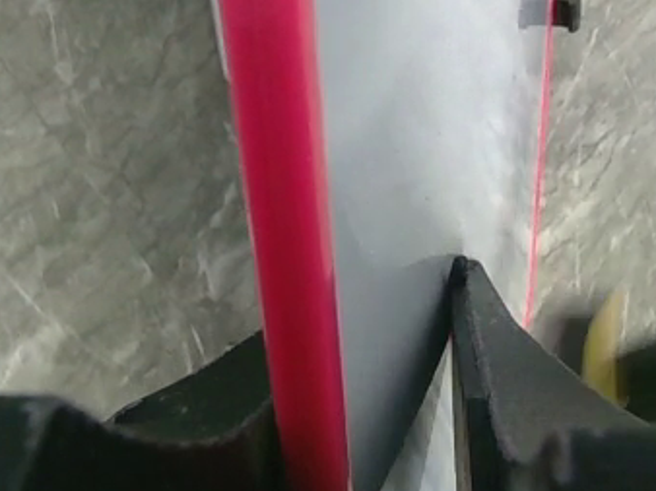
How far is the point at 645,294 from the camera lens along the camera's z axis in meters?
0.491

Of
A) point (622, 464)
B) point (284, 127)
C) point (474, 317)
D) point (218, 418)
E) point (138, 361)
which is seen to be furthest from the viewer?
point (138, 361)

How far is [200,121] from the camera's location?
0.933 feet

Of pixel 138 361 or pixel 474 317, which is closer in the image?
pixel 474 317

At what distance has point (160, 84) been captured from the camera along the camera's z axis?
0.272 meters

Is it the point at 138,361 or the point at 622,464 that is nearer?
the point at 622,464

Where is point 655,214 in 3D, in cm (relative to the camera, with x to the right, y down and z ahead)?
(21.1, -1.9, 46.7)

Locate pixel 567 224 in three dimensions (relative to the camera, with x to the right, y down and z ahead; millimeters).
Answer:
(136, -12, 421)

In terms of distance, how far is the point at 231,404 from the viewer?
3.23 inches

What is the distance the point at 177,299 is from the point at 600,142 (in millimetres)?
251

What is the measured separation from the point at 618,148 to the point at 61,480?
17.10 inches

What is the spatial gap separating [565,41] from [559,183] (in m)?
0.078

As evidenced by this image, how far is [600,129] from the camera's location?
41.1cm

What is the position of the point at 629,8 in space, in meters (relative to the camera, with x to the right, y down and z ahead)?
(0.166, -0.130, 0.392)

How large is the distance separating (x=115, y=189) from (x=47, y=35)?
0.056m

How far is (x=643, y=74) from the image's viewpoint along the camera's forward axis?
41.7 centimetres

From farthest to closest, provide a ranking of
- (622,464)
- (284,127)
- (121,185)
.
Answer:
(121,185)
(284,127)
(622,464)

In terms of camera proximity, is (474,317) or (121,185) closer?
(474,317)

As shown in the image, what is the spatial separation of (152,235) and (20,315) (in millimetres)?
50

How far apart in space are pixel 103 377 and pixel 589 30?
28.4 cm

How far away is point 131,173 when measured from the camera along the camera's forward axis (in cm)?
27.8

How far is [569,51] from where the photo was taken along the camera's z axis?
0.377m

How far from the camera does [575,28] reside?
0.351 meters
